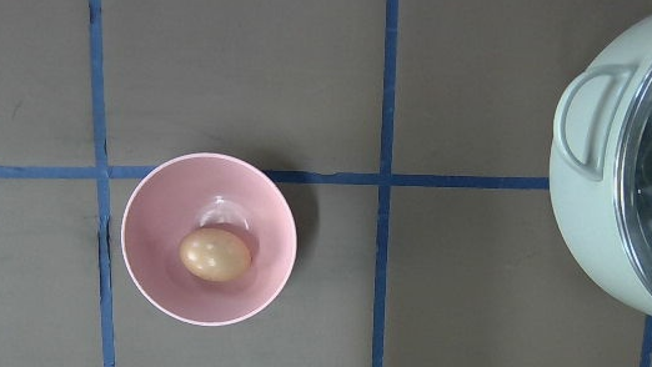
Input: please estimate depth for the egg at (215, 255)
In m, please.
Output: 0.463
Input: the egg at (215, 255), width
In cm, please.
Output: 5.7
